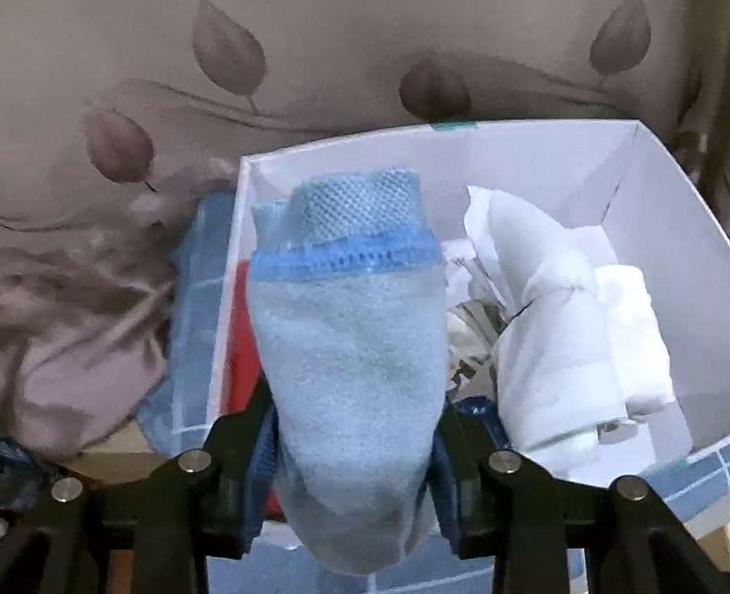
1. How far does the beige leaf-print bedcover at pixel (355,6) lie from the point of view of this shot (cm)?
23 cm
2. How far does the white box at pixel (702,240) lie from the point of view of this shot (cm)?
22 cm
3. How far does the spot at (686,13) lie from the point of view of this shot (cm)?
21 cm
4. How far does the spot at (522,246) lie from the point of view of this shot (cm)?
22 cm
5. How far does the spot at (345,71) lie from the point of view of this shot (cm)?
29 cm
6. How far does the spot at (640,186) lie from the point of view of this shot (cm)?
28 cm
